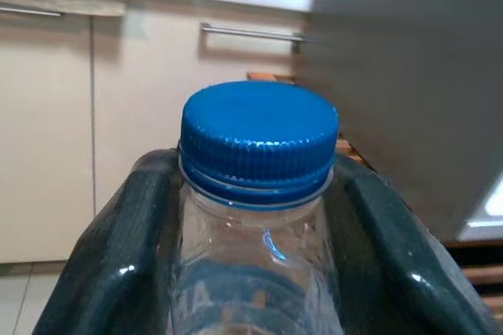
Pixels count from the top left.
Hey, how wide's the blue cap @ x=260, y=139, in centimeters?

Roughly 2.9 centimeters

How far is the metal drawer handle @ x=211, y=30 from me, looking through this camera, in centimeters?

Roughly 64.8 centimeters

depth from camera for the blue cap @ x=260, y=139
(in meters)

Roughly 0.063 meters

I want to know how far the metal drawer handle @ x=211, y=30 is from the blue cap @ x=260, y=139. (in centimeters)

Roughly 61.0 centimeters

